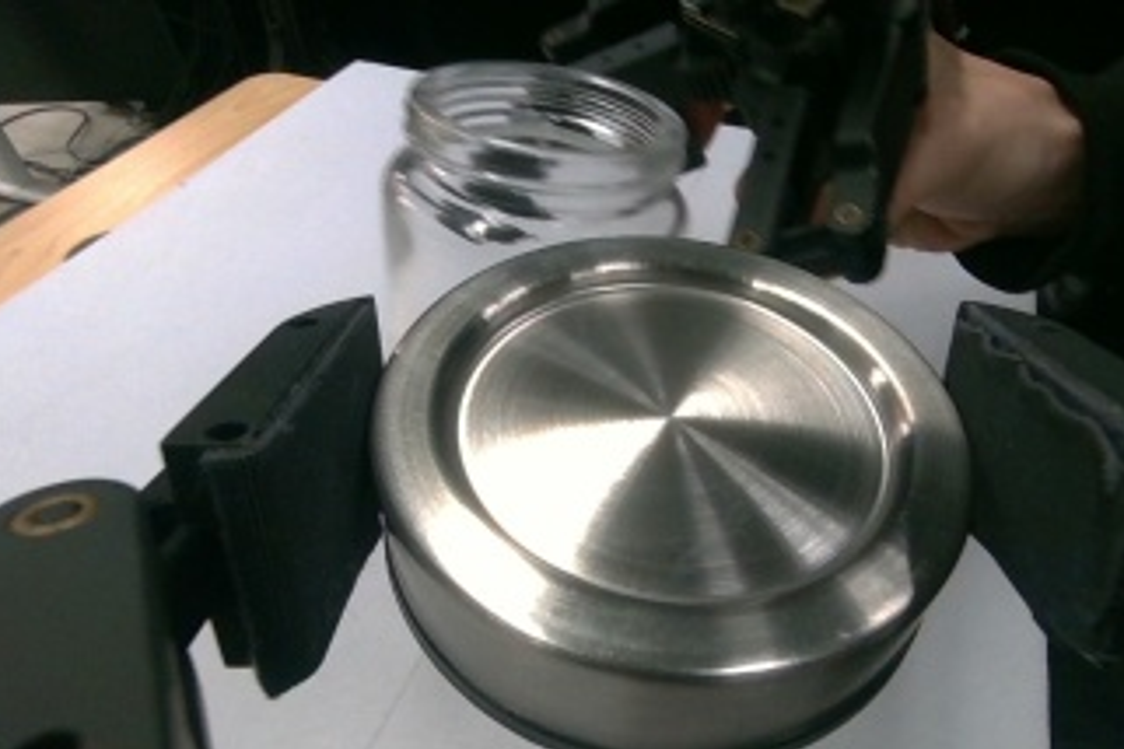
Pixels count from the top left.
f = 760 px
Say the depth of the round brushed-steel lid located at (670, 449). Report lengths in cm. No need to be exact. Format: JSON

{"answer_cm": 9}

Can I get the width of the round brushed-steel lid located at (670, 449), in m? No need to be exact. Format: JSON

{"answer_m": 0.07}

